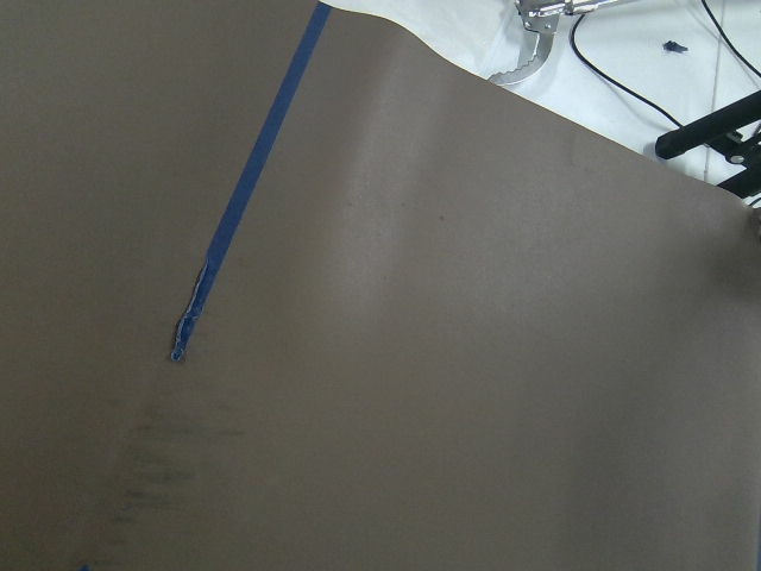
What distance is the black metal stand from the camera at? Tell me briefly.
Close to 51.1cm.

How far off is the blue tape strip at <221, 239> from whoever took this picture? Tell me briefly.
Depth: 31.6cm.

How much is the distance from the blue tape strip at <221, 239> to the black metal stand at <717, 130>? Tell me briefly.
About 46.3cm.

